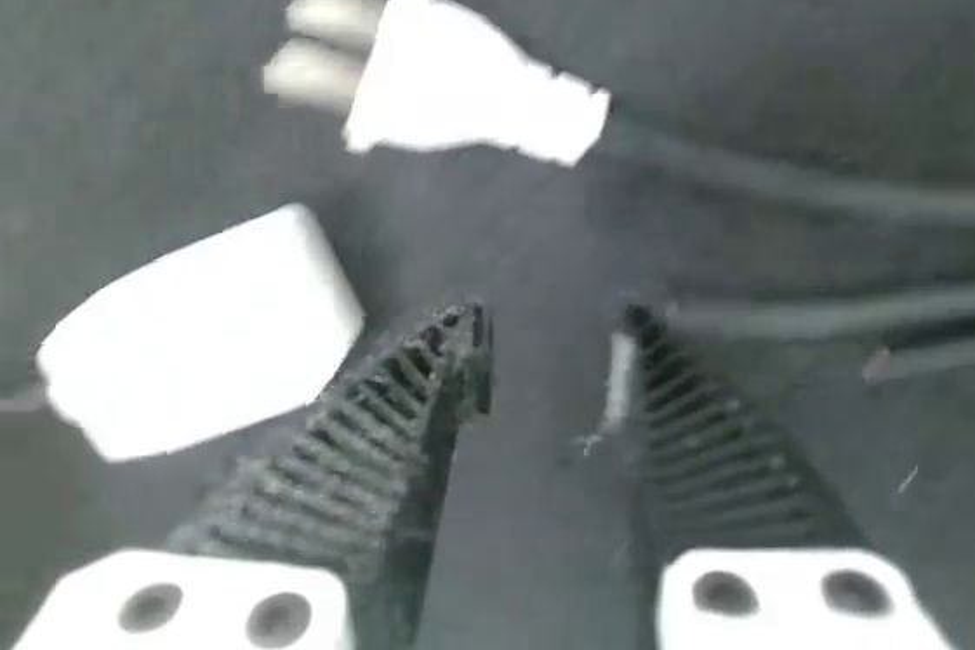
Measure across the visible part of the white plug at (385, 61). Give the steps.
Actual span ≈ 5.3 cm
Opposite edges: (292, 2), (537, 158)
Span in pixels = √((537 − 292)² + (158 − 2)²) = 290 px
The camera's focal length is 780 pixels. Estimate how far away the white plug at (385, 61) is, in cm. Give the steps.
Depth = focal length × actual span / span in pixels = 780 × 5.3 / 290 = 14.3 cm
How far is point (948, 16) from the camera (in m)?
0.138
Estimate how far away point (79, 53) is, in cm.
14.9
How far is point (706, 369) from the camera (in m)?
0.114
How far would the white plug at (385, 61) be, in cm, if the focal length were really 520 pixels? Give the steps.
Depth = focal length × actual span / span in pixels = 520 × 5.3 / 290 = 9.5 cm
